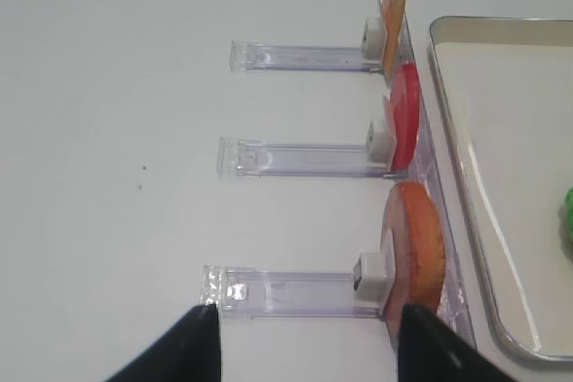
offset fingertips→the white tray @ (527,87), gripper frame, all three axes
Give it in m. 0.221 right / 0.012 up / 0.384 forward
